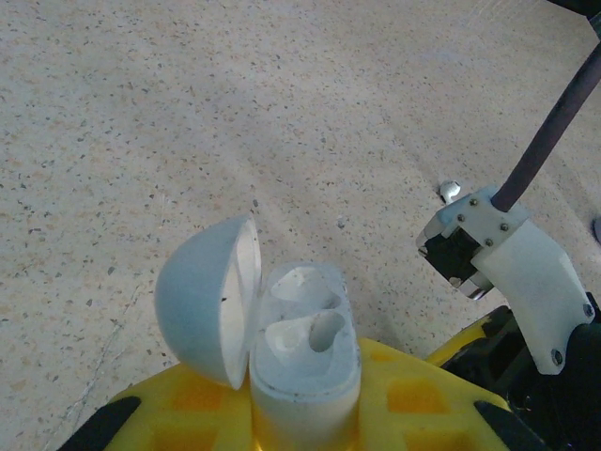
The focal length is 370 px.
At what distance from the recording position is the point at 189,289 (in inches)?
2.40

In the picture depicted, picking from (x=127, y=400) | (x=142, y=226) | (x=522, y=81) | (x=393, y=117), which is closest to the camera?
(x=127, y=400)

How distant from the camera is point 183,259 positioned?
0.07 meters

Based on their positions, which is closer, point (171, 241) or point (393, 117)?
point (171, 241)

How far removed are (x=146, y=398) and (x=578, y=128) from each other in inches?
23.90

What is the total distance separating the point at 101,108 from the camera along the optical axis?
226mm

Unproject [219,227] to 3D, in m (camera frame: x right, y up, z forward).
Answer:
(-0.017, -0.001, 0.079)

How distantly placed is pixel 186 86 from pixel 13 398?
205mm

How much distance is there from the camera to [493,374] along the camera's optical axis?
15.4 cm

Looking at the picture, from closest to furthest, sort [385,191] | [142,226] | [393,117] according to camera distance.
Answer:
[142,226] → [385,191] → [393,117]

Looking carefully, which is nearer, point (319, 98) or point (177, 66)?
point (177, 66)

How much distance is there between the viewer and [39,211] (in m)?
0.19

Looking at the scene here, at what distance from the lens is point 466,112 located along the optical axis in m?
0.39

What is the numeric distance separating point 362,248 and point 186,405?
212 millimetres

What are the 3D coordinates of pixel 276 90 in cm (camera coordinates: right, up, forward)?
(-1.9, 10.7, 29.1)

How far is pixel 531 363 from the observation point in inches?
5.77

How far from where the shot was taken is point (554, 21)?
607 millimetres

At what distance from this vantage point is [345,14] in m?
0.37

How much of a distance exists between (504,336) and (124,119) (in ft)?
0.80

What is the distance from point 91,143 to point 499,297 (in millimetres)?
321

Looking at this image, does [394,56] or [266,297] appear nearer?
[266,297]

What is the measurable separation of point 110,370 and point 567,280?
20.8cm

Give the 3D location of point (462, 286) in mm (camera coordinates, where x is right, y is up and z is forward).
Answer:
(74, -28, 167)
